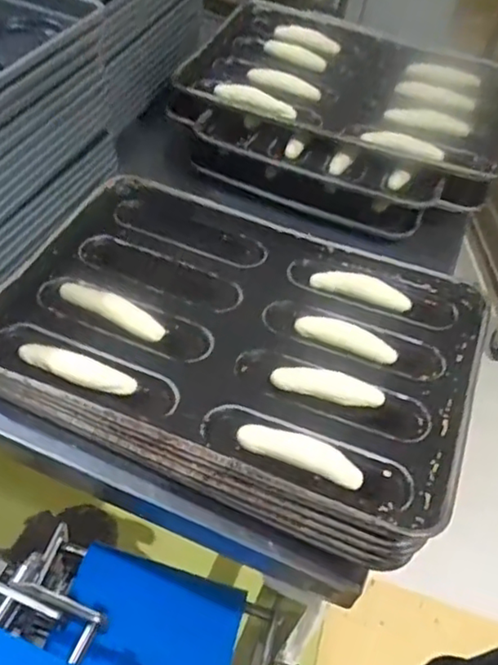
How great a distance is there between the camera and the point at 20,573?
653 mm

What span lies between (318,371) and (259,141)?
0.53m

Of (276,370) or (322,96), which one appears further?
(322,96)

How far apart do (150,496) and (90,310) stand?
0.23 m

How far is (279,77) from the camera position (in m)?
1.15

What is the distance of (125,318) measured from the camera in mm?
732

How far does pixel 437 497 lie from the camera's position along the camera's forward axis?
59.8cm

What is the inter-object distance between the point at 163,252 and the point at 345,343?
0.905 ft

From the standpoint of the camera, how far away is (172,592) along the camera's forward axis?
2.386 feet

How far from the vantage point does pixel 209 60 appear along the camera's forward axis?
1.22m

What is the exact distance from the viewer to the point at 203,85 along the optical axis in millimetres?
1086

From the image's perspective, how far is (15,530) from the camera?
1540 mm

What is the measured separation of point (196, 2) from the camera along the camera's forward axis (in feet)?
4.05

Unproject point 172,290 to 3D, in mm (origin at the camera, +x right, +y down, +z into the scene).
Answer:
(-96, -52, 791)

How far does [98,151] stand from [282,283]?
0.34 meters

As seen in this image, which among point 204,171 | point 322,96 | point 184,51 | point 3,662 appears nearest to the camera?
point 3,662

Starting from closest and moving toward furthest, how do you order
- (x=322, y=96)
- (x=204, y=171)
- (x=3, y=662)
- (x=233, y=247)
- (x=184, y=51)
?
(x=3, y=662) < (x=233, y=247) < (x=204, y=171) < (x=322, y=96) < (x=184, y=51)

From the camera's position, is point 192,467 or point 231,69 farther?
point 231,69

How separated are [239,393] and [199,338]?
97 millimetres

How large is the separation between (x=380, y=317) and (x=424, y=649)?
1.05 metres

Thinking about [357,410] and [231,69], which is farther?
[231,69]

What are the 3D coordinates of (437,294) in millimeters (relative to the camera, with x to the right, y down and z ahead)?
(238, -47, 814)

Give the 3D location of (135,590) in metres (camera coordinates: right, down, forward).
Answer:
(-0.133, 0.304, 0.723)
